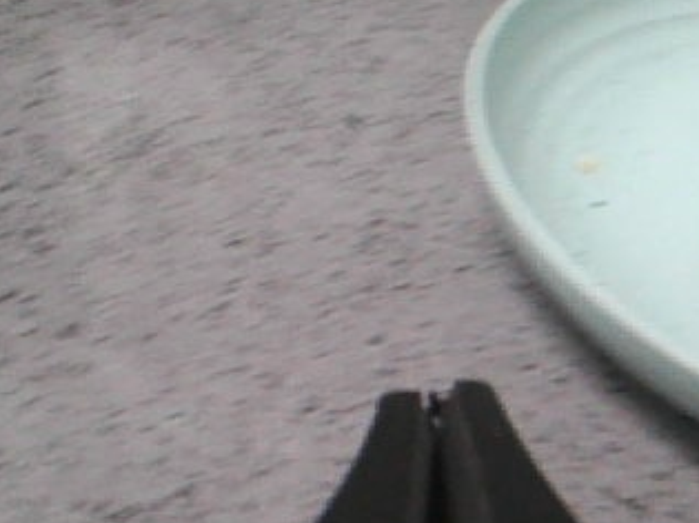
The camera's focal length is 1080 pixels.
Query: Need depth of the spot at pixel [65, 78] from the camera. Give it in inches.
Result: 10.7 inches
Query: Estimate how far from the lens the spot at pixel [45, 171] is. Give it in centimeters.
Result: 24.3 centimeters
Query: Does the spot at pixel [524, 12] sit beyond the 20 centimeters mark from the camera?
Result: yes
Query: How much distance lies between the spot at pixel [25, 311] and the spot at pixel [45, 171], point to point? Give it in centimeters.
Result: 4.5 centimeters
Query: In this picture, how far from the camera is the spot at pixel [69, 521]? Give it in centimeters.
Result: 17.4 centimeters
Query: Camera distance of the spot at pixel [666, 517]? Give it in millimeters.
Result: 177 millimeters
